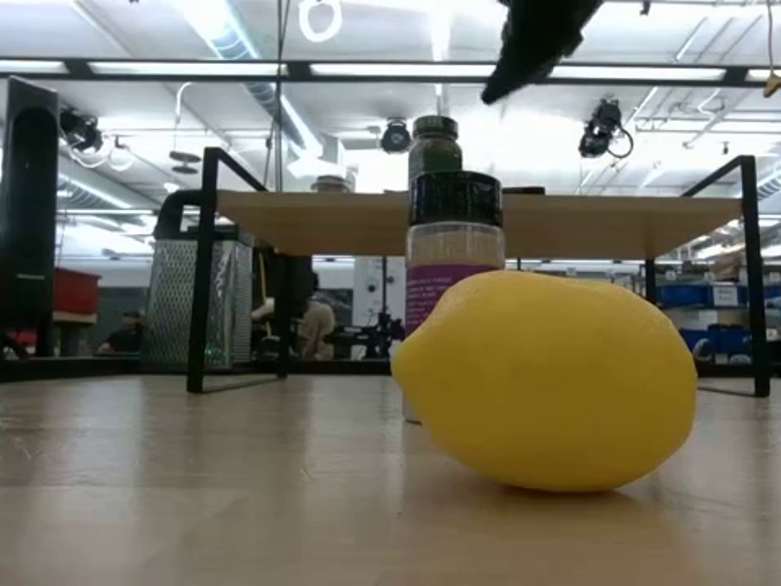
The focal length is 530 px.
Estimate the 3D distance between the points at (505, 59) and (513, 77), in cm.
1.6
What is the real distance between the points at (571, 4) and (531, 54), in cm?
5.0
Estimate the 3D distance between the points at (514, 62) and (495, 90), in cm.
2.7
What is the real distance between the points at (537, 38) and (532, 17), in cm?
2.3
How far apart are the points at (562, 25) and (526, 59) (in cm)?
3.9
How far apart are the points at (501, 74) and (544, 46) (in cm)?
4.1
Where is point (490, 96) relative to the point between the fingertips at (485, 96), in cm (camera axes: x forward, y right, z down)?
-0.4, 0.4, 0.1
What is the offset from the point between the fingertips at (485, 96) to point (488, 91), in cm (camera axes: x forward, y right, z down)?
-0.5, 0.3, -0.2
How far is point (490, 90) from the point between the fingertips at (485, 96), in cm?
0.8
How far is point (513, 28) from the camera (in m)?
0.45
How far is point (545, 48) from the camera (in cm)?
44.9
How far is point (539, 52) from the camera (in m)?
0.45
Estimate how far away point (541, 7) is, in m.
0.43
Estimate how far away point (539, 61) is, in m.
0.45
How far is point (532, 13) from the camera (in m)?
0.43
